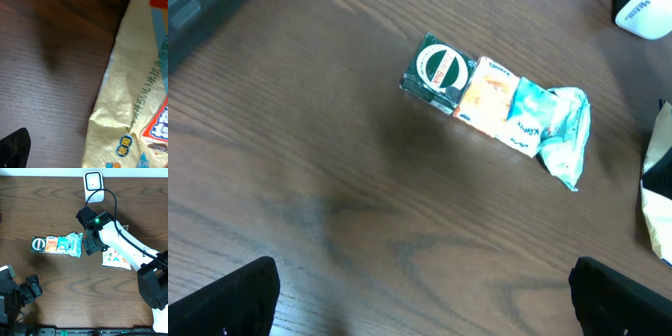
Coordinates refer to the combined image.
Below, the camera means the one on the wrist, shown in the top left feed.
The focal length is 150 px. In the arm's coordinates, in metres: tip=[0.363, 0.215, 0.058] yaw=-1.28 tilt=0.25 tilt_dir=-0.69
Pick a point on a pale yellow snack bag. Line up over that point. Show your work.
Pale yellow snack bag: pixel (159, 84)
Where the gripper would land: (92, 107)
Error right in the picture ≈ 0.048 m
Error up in the picture ≈ 0.027 m
Picture right, in the arm's axes = (cos(yaw), sin(yaw)) = (cos(-1.28), sin(-1.28)) = (0.287, -0.958)
Picture up, in the arm's axes = (-sin(yaw), cos(yaw)) = (0.958, 0.287)
Move = error right × picture right + error up × picture up = 0.048 × (0.287, -0.958) + 0.027 × (0.958, 0.287) = (0.040, -0.038) m
Goal = tip + move = (0.363, 0.215) + (0.040, -0.038) = (0.403, 0.177) m
Distance to move = √(0.040² + (-0.038)²) = 0.055 m
Lined up before moving (within 0.02 m)? 0.055 ≥ 0.02, so no
